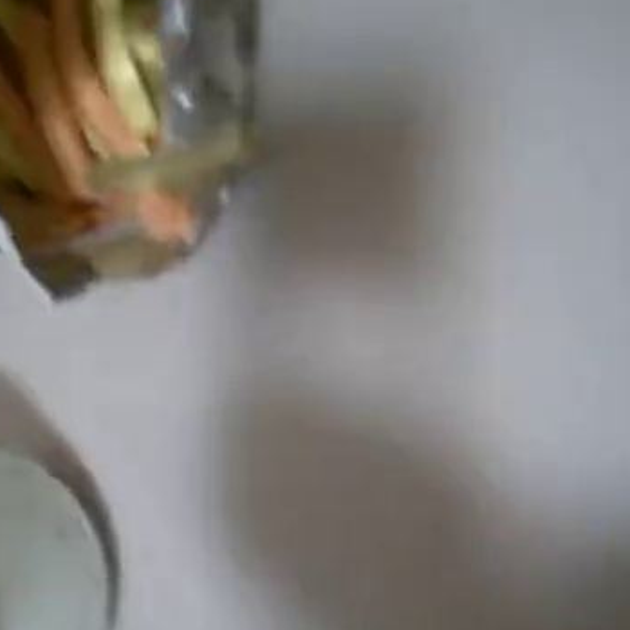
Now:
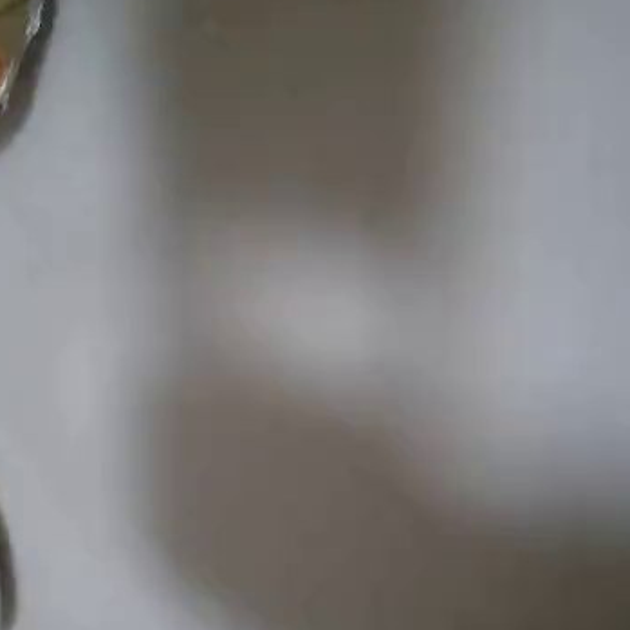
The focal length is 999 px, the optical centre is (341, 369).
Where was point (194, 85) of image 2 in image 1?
[370, 223]
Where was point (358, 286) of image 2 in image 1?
[494, 397]
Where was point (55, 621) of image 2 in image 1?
out of view
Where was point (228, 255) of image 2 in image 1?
[388, 365]
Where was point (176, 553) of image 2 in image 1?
[309, 610]
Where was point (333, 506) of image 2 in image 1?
[455, 573]
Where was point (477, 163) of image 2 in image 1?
[597, 308]
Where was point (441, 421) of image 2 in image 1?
[551, 507]
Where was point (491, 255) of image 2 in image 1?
[602, 379]
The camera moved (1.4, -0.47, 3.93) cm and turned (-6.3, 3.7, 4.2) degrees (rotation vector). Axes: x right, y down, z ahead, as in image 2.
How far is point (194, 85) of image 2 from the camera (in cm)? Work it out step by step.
In image 1: (370, 223)
Lens distortion: too large to triangulate
Estimated depth ≈ 15.4 cm
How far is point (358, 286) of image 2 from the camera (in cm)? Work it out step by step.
In image 1: (494, 397)
Lens distortion: small
Without the rotation = (494, 397) rotated by (6.3, -3.7, -4.2) degrees = (427, 278)
Parallax in x = 427 - 358 = 69 px
Pixels from centre = 427 - 341 = 86 px
Depth = (focal length · move right - pixels from centre · move ahead) / parallax = (999 · 1.4 - 86 · 3.93) / 69 = (1398.6 - 337.98) / 69 = 1060.62 / 69 = 15.4 cm
